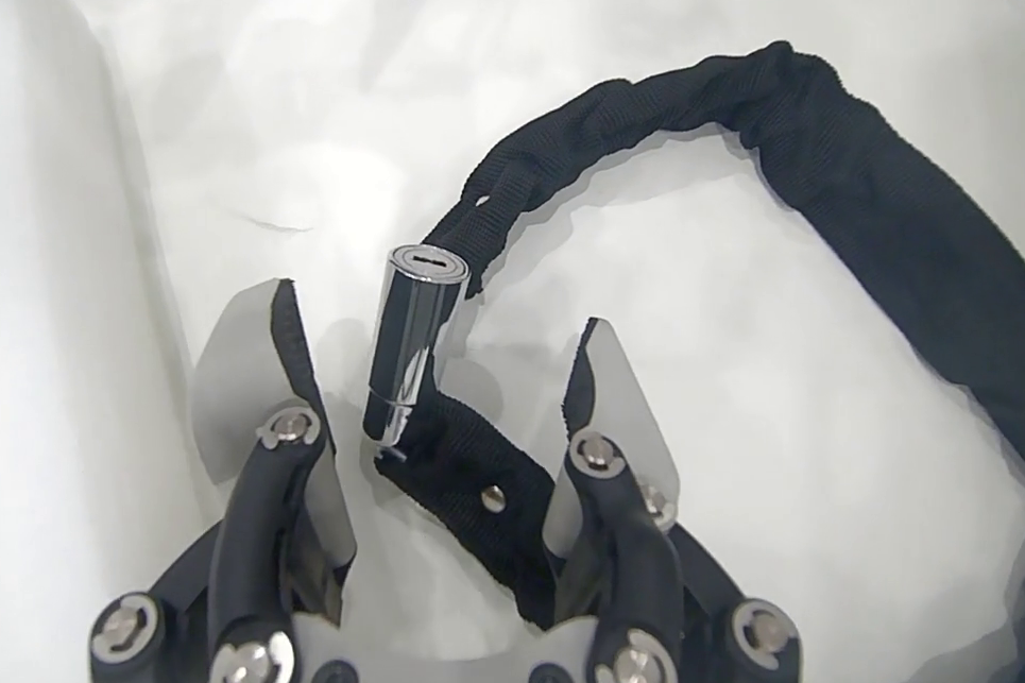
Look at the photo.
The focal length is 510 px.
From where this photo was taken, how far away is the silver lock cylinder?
The distance between the lens and the silver lock cylinder is 110 mm.

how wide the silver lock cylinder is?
For the silver lock cylinder, the width is 17 mm.

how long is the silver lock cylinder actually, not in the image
The span of the silver lock cylinder along its longest direction is 49 mm.

